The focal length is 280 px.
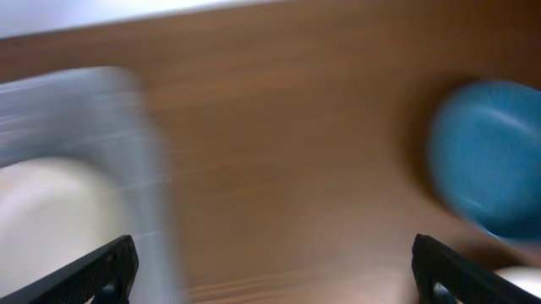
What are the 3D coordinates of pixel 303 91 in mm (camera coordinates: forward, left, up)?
(391, -51, 85)

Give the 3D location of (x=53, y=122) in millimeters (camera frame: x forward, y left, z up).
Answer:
(360, 284, 38)

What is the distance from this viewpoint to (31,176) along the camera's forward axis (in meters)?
0.343

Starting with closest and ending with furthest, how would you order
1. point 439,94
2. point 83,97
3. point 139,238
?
point 139,238 → point 83,97 → point 439,94

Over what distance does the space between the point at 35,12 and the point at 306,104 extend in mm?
378

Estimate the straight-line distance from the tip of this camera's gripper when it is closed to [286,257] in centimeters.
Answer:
27.0

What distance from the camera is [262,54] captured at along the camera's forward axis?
40.0 cm

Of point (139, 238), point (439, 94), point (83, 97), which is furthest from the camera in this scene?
point (439, 94)

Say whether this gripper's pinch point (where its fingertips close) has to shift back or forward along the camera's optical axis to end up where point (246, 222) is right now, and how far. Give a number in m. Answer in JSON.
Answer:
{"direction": "forward", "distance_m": 0.256}

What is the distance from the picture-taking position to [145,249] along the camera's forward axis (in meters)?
0.336

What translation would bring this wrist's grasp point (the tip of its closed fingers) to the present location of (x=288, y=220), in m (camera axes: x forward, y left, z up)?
(0.259, -0.027, -0.055)

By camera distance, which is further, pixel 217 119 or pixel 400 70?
pixel 400 70

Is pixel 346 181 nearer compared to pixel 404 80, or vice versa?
pixel 346 181

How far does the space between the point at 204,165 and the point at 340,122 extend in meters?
0.196

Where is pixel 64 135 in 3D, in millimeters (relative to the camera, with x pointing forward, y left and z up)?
(356, 267, 20)

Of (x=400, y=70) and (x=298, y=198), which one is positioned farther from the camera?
(x=400, y=70)

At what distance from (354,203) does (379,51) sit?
9.11 inches

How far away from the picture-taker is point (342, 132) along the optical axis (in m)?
0.382

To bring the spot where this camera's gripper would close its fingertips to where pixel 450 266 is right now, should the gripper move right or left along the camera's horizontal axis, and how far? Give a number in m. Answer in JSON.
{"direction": "right", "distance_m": 0.049}

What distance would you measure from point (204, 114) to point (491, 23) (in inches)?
18.61

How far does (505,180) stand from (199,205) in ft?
1.365

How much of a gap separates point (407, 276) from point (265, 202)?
0.671 feet

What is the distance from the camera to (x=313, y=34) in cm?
41.1

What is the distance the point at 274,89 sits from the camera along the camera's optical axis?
38.9 centimetres

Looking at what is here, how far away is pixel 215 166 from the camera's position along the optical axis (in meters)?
0.363

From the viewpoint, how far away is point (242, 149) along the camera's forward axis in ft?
1.212

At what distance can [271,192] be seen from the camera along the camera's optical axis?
1.180 feet
